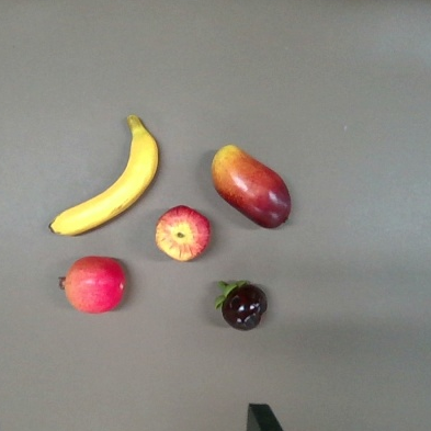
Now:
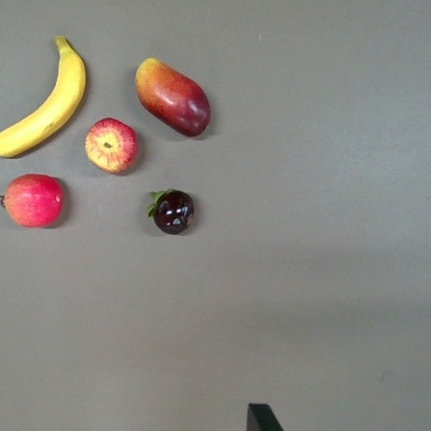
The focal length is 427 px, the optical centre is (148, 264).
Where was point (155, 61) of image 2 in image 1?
[235, 150]
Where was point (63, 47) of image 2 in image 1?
[136, 127]
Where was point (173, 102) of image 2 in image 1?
[253, 194]
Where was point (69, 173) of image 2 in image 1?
[133, 255]
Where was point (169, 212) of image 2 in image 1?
[241, 308]
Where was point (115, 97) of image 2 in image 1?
[188, 179]
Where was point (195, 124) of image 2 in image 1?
[274, 216]
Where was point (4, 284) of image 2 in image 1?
[55, 366]
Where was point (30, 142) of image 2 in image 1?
[95, 223]
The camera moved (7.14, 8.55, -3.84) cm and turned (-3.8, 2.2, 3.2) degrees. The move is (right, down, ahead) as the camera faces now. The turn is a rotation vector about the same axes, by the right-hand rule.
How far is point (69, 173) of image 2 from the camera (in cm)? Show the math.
Same point in image 1: (133, 255)
Lens distortion: small
With the camera's turn undone = (133, 255) rotated by (3.8, -2.2, -3.2) degrees = (115, 228)
Parallax in y = 228 − 173 = 55 px
Pixels from centre = 228 − 264 = -36 px
Depth = (focal length × move down − pixels from centre × move ahead) ÷ parallax = (427 × 8.55 − (-36) × (-3.84)) ÷ 55 = (3650.85 − 138.24) ÷ 55 = 3512.61 ÷ 55 = 63.9 cm
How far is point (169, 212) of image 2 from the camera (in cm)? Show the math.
Same point in image 1: (241, 308)
Lens distortion: small
With the camera's turn undone = (241, 308) rotated by (3.8, -2.2, -3.2) degrees = (225, 275)
Parallax in y = 275 − 212 = 63 px
Pixels from centre = 275 − 264 = 11 px
Depth = (focal length × move down − pixels from centre × move ahead) ÷ parallax = (427 × 8.55 − 11 × (-3.84)) ÷ 63 = (3650.85 − (-42.24)) ÷ 63 = 3693.09 ÷ 63 = 58.6 cm
